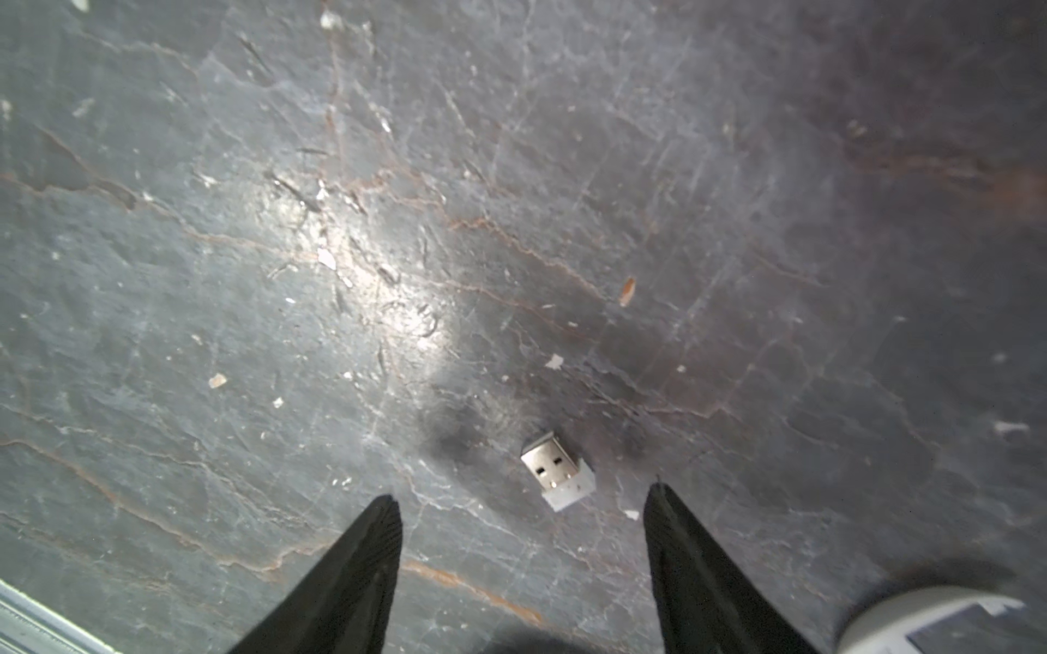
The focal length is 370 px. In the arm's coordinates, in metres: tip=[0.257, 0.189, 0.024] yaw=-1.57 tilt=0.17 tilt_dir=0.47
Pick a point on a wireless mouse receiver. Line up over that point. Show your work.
Wireless mouse receiver: at (557, 473)
Spot straight below the gripper: (521, 479)
Error right in the image ≈ 0.011 m
Error up in the image ≈ 0.004 m
Image right, in the arm's axes = (cos(yaw), sin(yaw)) = (cos(-1.57), sin(-1.57)) = (0.001, -1.000)
Image up, in the arm's axes = (-sin(yaw), cos(yaw)) = (1.000, 0.001)
Move = error right × image right + error up × image up = 0.011 × (0.001, -1.000) + 0.004 × (1.000, 0.001) = (0.004, -0.011) m
Target = tip + move = (0.257, 0.189) + (0.004, -0.011) = (0.261, 0.178) m
Length of the move = √(0.004² + (-0.011)²) = 0.012 m
Lined up before the move (within 0.02 m)? 0.012 < 0.02, so yes
